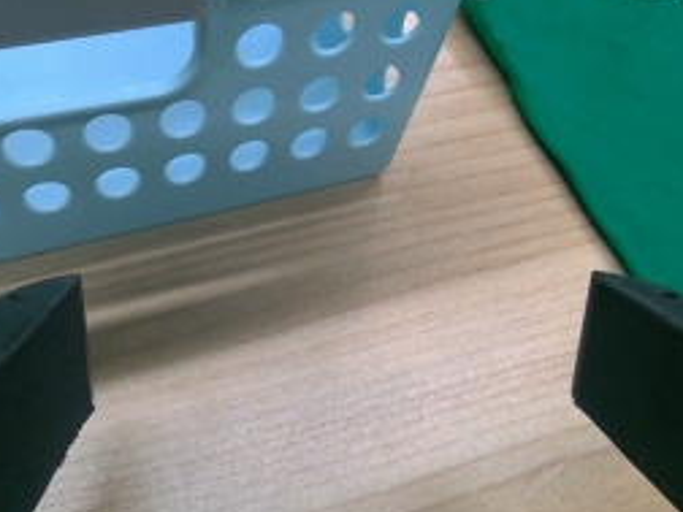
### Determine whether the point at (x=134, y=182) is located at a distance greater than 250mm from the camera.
No.

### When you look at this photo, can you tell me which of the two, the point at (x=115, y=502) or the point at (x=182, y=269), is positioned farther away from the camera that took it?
The point at (x=182, y=269).

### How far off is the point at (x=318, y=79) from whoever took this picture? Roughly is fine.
About 124mm.

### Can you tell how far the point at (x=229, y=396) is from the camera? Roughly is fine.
About 127mm.

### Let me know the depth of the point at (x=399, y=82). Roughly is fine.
About 137mm.

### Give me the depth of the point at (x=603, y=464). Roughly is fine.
About 136mm.

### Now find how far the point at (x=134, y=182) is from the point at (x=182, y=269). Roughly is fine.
About 26mm.

